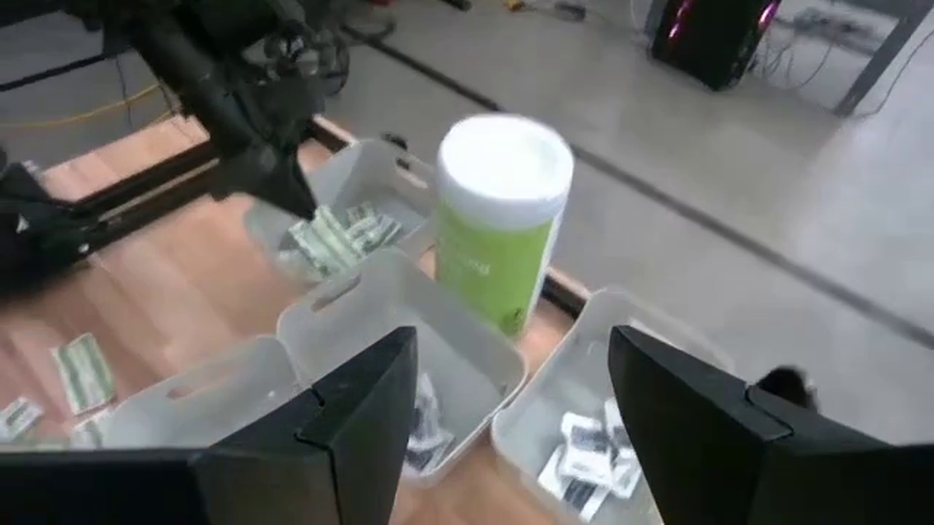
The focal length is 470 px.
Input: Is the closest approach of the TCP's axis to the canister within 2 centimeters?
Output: No
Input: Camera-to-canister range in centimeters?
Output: 34.4 centimeters
